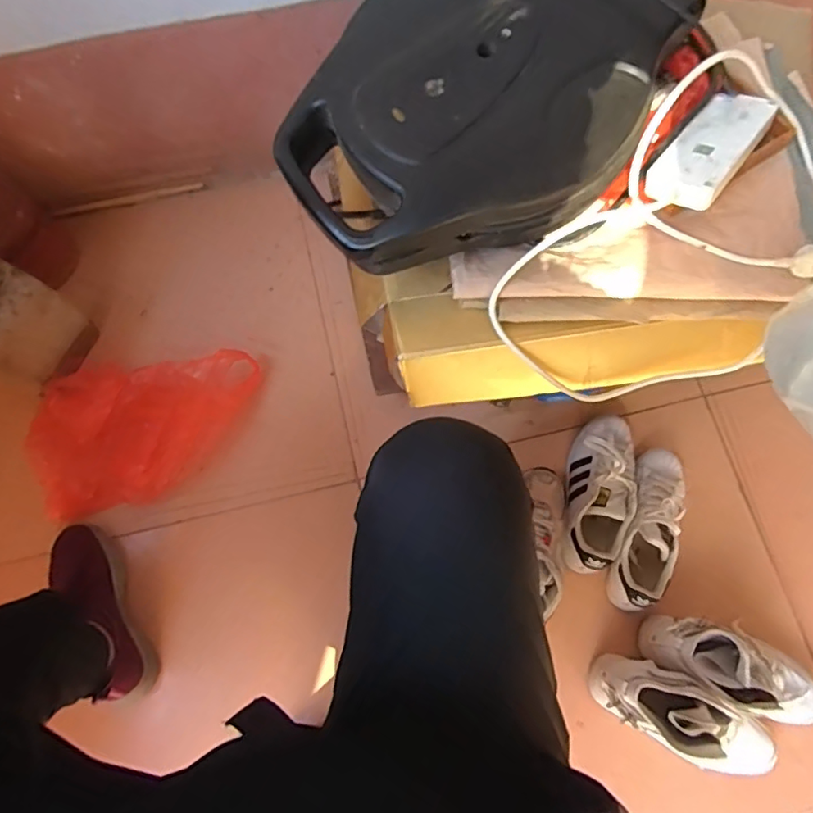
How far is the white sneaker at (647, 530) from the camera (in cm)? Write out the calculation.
Edges: (669, 451), (630, 612)
Physical span parallel to the image plane ≈ 25.0 cm
Span in the image = sqrt((669 - 630)^2 + (612 - 451)^2) = 166 px
Focal length ≈ 540 px
Depth = focal length * physical span / span in the image = 540 * 25.0 / 166 = 81.3 cm
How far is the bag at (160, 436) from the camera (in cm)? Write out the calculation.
Edges: (26, 447), (261, 387)
Physical span parallel to the image plane ≈ 39.3 cm
Span in the image = sqrt((261 - 26)^2 + (447 - 387)^2) = 243 px
Depth = focal length * physical span / span in the image = 540 * 39.3 / 243 = 87.3 cm
